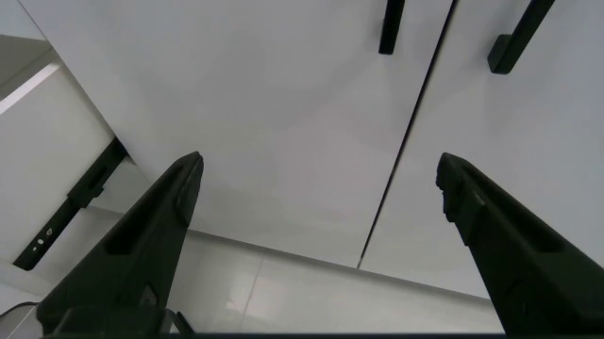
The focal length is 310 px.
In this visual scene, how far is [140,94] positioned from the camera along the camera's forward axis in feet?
1.217

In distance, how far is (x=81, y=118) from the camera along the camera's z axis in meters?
0.419

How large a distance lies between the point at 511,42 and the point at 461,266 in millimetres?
440

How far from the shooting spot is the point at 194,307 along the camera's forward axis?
659 mm

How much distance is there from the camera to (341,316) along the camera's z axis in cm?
62.5

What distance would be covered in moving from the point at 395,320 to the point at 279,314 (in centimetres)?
23.6

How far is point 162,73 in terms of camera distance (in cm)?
33.7

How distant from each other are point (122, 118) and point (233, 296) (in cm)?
44.0

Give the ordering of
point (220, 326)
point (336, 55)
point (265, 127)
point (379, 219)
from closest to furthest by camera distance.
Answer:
1. point (336, 55)
2. point (265, 127)
3. point (379, 219)
4. point (220, 326)

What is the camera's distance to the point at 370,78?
0.941ft

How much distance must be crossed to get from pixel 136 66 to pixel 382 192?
0.339 meters

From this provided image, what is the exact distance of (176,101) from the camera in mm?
366

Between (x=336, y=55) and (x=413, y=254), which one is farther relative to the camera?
(x=413, y=254)

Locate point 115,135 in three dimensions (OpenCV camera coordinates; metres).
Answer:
(-0.287, -0.053, 0.480)

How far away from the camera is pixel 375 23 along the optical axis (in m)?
0.246

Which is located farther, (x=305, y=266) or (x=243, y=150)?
(x=305, y=266)

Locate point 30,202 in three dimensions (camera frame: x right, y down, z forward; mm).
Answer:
(-323, 41, 368)

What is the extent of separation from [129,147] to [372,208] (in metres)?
0.380

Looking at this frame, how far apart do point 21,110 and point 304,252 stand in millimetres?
502

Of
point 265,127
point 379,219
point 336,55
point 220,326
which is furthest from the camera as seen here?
point 220,326

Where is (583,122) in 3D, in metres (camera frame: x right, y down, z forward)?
(0.261, -0.042, 0.277)

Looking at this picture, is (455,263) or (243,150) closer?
(243,150)

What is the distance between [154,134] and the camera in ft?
1.406
